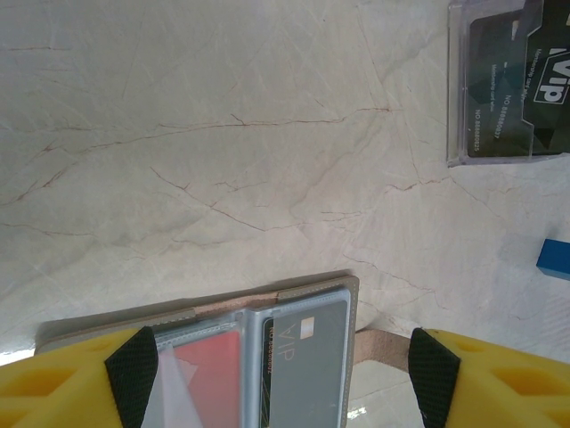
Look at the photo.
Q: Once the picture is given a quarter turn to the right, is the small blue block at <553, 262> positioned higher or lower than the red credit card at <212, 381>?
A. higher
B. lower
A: B
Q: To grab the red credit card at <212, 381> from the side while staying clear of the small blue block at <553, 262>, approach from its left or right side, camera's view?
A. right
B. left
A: B
